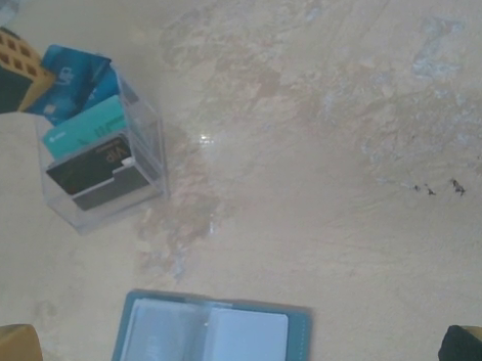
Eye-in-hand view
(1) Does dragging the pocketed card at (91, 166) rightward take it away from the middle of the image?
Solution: No.
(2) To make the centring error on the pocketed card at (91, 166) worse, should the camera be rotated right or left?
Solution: Right.
